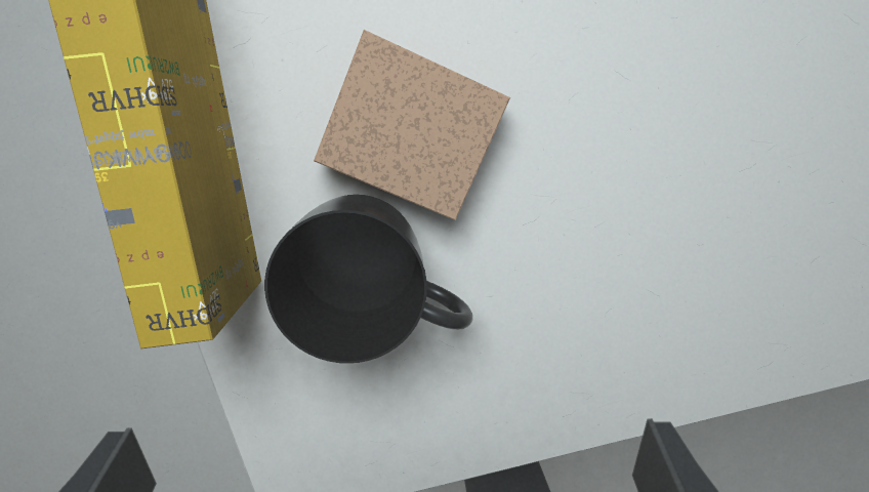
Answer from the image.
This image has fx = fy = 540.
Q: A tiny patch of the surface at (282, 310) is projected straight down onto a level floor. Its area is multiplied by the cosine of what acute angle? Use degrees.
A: 90°
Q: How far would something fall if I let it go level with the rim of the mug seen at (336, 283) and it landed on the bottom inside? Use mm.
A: 70 mm
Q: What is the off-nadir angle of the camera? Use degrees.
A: 14°
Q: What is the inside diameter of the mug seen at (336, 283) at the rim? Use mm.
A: 83 mm
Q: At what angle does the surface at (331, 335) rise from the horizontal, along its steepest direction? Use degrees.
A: 89°
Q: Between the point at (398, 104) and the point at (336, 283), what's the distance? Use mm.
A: 126 mm
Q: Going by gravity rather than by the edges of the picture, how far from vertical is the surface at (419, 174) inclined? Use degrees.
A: 90°
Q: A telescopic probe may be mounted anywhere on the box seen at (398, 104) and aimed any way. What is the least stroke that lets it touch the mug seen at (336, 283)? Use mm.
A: 8 mm
